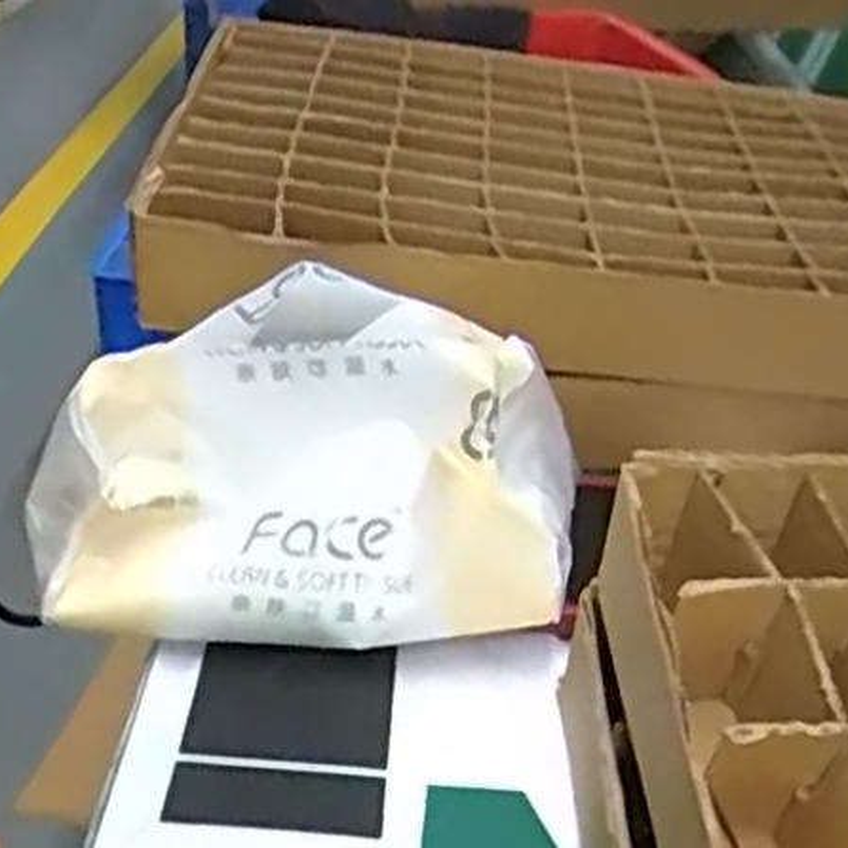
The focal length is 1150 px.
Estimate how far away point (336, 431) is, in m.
0.322
